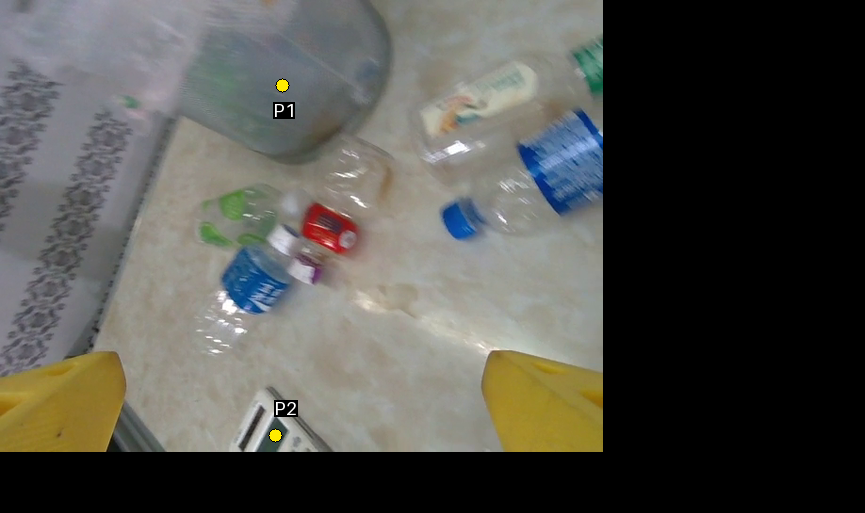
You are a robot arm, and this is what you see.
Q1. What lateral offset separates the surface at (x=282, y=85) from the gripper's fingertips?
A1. left by 0.7 inches

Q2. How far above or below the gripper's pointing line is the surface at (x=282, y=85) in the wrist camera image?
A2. up by 1.8 inches

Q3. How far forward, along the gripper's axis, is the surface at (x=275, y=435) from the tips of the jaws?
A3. 6.4 inches

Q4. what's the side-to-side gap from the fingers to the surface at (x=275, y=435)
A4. left by 1.0 inches

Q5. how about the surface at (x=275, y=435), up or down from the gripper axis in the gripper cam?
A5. down

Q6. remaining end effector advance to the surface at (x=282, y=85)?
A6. 11.2 inches

